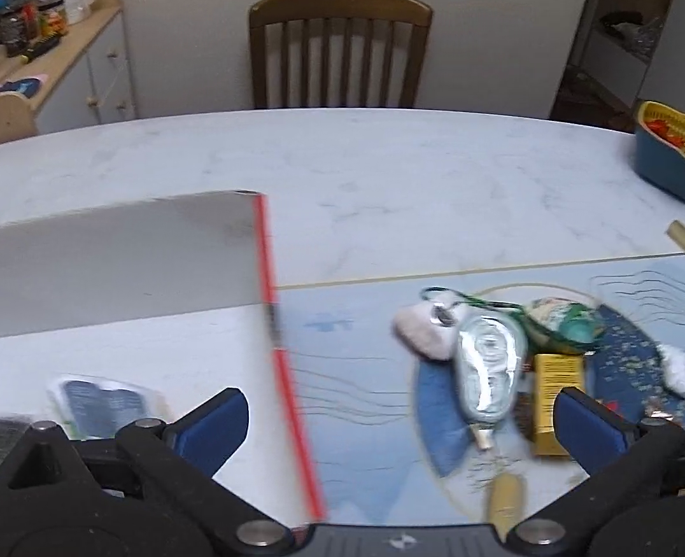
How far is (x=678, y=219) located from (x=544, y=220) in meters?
0.220

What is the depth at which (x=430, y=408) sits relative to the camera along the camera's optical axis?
323 mm

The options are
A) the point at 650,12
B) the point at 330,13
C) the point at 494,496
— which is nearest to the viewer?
the point at 494,496

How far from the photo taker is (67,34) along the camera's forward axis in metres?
0.795

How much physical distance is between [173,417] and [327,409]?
0.107 m

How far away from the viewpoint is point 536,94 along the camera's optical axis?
1.343 metres

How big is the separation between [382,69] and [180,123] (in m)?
0.765

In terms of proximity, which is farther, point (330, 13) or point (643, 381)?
point (330, 13)

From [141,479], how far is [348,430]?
9.46 inches

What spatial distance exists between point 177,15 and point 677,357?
1.222 m

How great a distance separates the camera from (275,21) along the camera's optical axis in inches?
39.00

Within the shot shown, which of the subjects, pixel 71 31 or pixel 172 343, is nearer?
pixel 172 343

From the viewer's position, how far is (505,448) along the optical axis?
0.984 ft

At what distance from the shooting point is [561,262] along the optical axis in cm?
43.2

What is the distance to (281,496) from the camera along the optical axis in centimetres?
27.3

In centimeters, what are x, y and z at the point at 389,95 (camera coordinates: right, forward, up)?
(12.0, 122.7, 49.9)

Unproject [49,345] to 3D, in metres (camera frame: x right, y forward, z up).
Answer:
(-0.242, 0.336, -0.054)

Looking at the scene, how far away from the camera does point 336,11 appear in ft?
3.339

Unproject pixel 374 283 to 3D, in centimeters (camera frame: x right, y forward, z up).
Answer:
(2.7, 40.2, -0.4)

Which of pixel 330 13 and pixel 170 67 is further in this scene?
pixel 170 67

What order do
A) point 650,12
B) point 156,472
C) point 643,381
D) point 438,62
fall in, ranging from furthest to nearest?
point 650,12
point 438,62
point 643,381
point 156,472

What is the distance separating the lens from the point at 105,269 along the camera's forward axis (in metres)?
0.320

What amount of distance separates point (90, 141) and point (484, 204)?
0.496m
